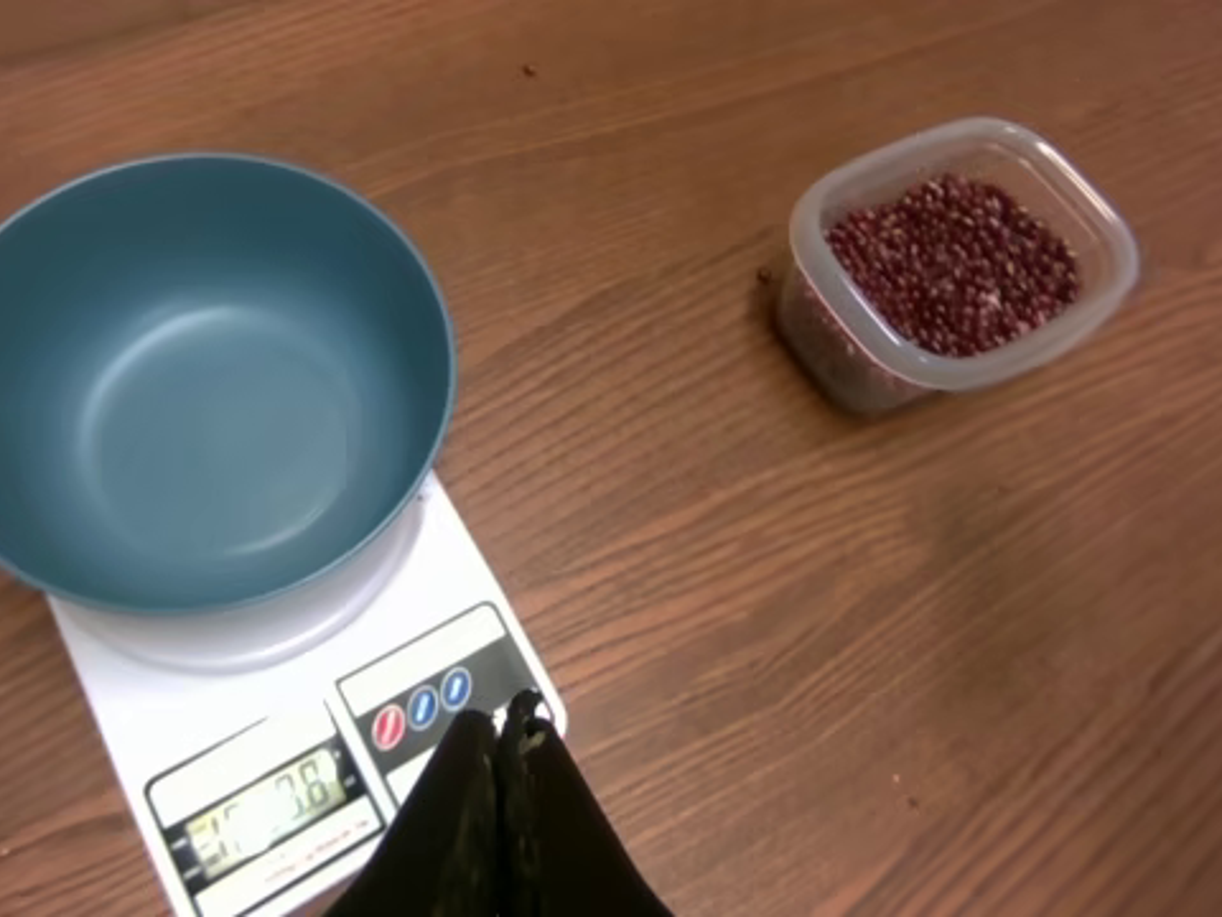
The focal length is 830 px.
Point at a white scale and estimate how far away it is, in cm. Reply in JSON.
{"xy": [273, 722], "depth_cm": 29.8}
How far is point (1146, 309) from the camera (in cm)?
46.8
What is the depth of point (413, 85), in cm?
46.0
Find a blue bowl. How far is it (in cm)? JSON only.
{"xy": [189, 373], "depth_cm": 32.3}
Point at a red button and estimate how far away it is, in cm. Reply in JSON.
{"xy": [393, 722], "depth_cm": 30.6}
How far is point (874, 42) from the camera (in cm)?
53.1
